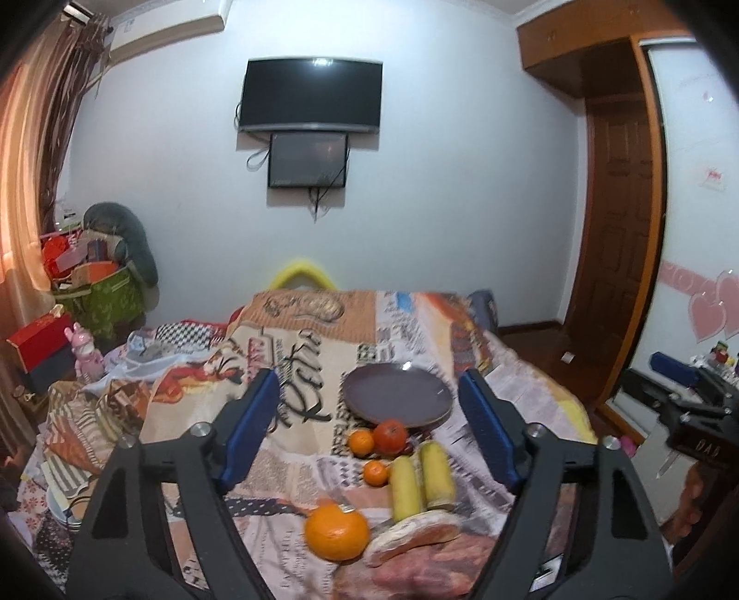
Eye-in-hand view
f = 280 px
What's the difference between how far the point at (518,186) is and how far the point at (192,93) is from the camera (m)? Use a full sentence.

With the point at (192,93) set to zero depth, the point at (518,186) sits at 0.60 m.

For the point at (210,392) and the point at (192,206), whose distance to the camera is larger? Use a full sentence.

Depth comparison of the point at (210,392) and the point at (192,206): the farther is the point at (192,206).

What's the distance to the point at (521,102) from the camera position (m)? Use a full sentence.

The distance between the lens and the point at (521,102) is 1.43 m.

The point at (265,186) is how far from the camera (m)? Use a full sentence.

From the lens, the point at (265,186) is about 1.33 m away.

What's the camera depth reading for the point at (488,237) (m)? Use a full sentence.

The camera sees the point at (488,237) at a depth of 1.71 m.

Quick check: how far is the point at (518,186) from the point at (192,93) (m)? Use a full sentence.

Measured in 3D, the distance from the point at (518,186) to the point at (192,93) is 2.11 m.

